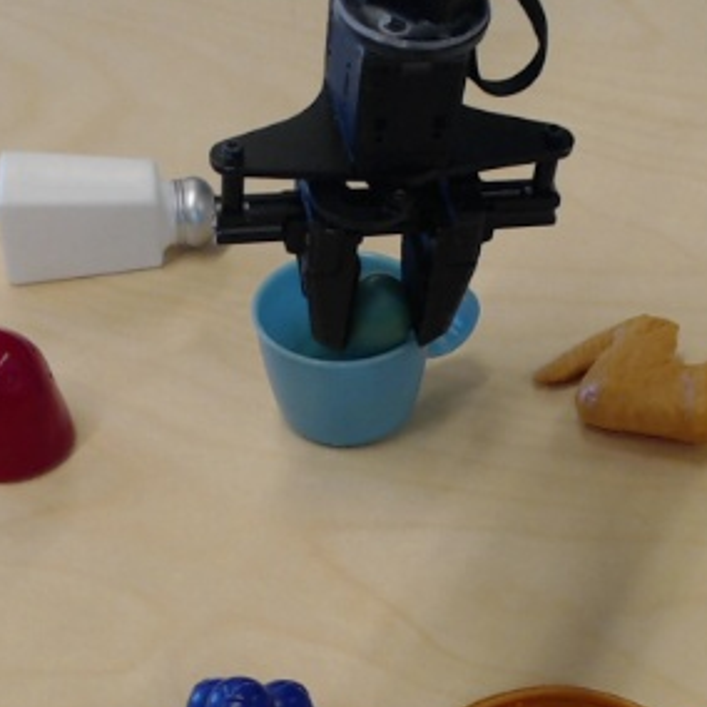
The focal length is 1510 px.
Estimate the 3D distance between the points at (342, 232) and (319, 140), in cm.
2.6
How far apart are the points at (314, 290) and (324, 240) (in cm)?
1.9
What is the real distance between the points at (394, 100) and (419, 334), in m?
0.09
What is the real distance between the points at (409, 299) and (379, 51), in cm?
10.7
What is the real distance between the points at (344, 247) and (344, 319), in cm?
2.9
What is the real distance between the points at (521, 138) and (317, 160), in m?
0.06
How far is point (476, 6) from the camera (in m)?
0.39
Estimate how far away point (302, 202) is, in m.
0.43
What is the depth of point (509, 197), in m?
0.44
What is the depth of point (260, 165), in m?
0.41
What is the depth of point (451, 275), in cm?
44.5
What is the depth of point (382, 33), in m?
0.38
